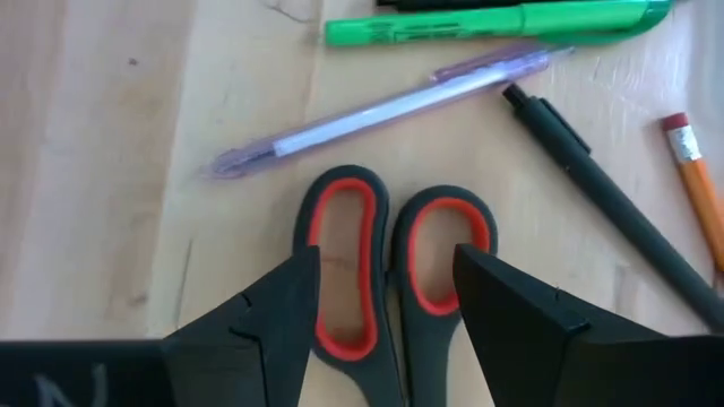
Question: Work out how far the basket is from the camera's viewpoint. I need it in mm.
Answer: I can't spot any basket.

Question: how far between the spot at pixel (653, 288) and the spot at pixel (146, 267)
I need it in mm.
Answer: A straight line from the spot at pixel (653, 288) to the spot at pixel (146, 267) would be 193 millimeters long.

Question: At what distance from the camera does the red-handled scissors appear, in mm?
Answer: The image puts the red-handled scissors at a depth of 126 millimeters.

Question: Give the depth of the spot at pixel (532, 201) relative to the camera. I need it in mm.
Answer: The depth of the spot at pixel (532, 201) is 142 millimeters.

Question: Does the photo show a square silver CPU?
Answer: No.

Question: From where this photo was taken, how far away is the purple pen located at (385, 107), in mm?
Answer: Relative to the camera, the purple pen located at (385, 107) sits at a depth of 130 millimeters.

